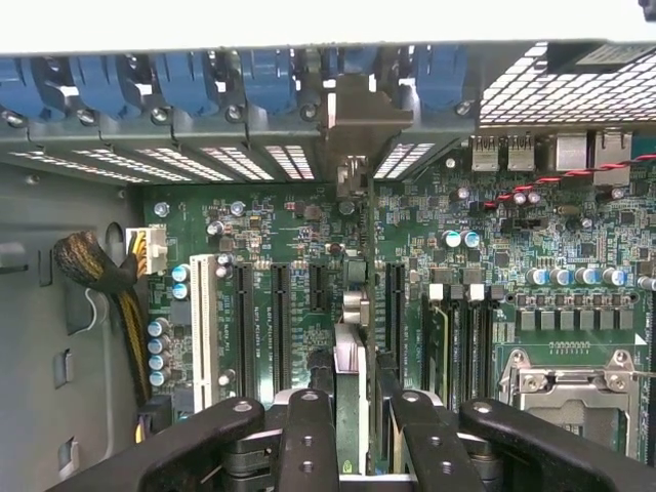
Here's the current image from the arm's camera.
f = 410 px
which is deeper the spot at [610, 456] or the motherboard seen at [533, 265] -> the motherboard seen at [533, 265]
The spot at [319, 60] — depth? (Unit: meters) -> 0.104 m
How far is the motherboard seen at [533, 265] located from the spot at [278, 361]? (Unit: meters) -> 0.147 m
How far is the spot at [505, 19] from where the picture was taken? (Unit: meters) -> 0.065 m
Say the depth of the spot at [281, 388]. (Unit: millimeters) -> 220 mm
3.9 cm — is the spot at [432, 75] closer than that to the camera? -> no
